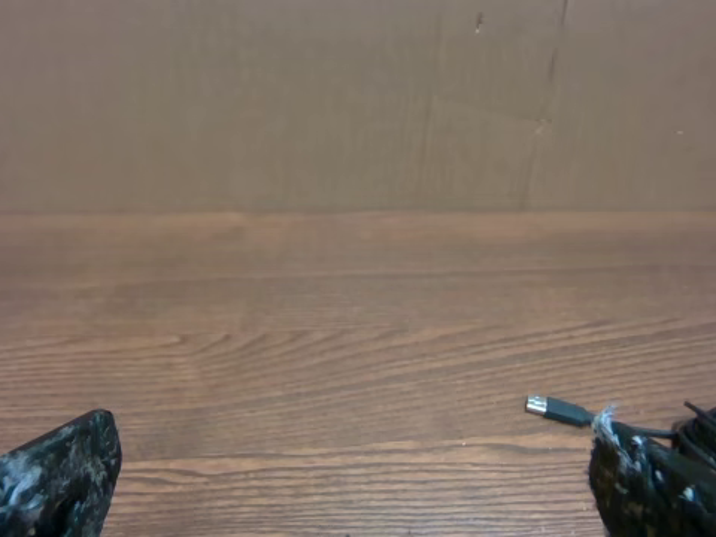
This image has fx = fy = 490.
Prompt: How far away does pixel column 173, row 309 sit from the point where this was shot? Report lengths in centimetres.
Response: 42.4 cm

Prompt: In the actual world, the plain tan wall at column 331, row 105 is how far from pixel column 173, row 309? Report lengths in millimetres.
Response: 296 mm

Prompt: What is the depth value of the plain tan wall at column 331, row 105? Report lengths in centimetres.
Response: 56.4 cm

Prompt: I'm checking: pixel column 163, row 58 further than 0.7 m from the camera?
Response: nope

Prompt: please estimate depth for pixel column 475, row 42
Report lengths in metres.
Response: 0.550 m

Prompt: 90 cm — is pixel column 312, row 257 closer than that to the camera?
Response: yep

